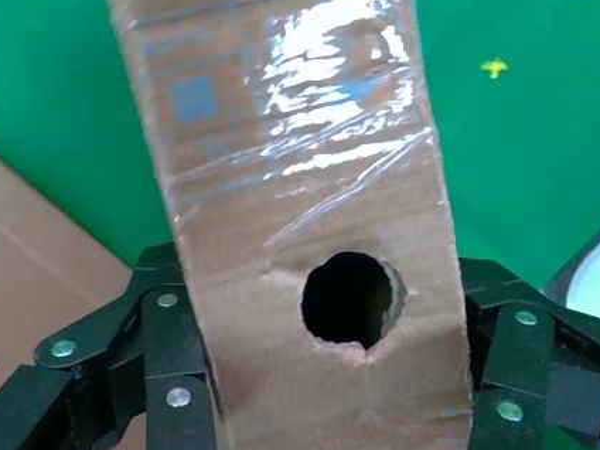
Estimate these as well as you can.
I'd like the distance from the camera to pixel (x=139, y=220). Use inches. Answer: about 13.5 inches
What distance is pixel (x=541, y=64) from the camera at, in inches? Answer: about 14.0 inches
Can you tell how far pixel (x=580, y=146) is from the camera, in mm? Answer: about 373 millimetres
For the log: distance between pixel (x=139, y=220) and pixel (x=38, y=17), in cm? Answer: about 11.7 centimetres
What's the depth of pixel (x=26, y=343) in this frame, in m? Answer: about 0.230 metres
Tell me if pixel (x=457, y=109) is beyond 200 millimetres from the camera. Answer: yes
